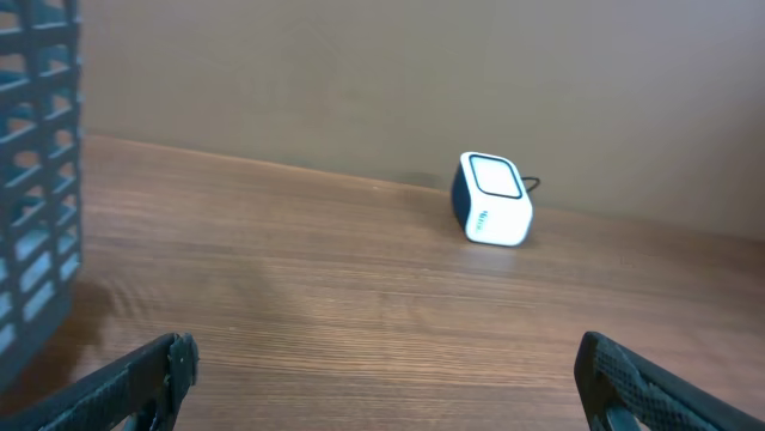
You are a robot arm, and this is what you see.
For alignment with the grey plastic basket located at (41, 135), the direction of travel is left.
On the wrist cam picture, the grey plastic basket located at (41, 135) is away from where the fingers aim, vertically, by 0.022 m up.
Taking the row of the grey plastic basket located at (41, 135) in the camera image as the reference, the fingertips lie below it.
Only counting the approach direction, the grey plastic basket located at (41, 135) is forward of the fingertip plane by 0.127 m.
